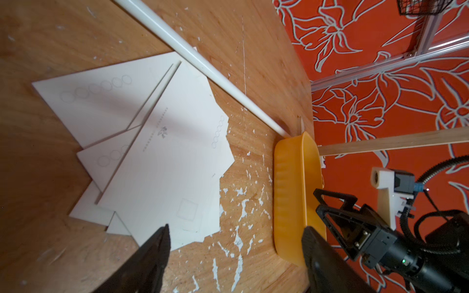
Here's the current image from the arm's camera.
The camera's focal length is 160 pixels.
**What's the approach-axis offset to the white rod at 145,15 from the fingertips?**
106 mm more.

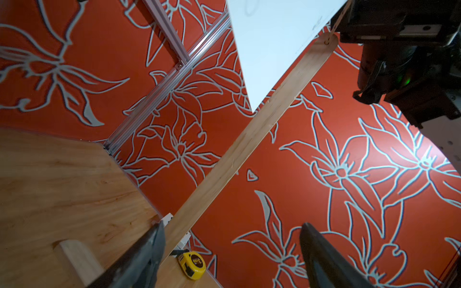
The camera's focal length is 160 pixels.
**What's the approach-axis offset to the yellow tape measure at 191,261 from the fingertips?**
148 mm more.

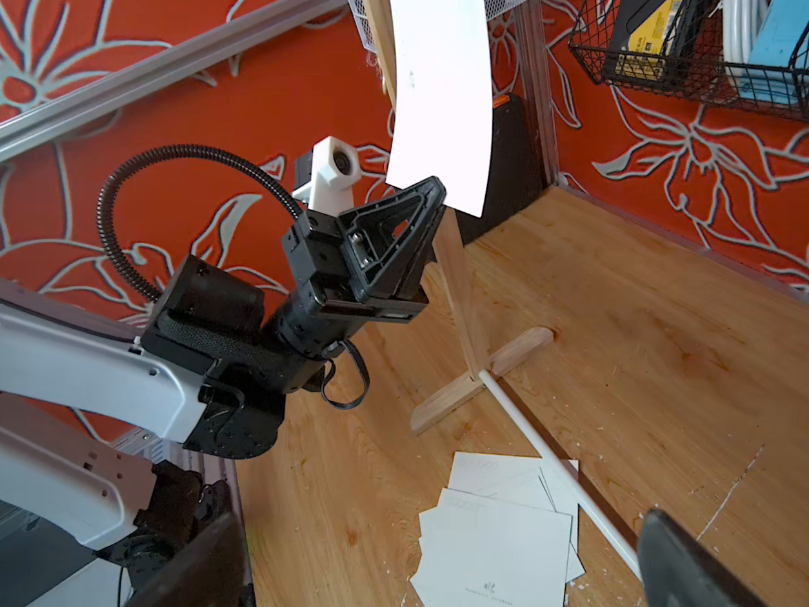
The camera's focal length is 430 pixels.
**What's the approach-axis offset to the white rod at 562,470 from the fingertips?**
272 mm more.

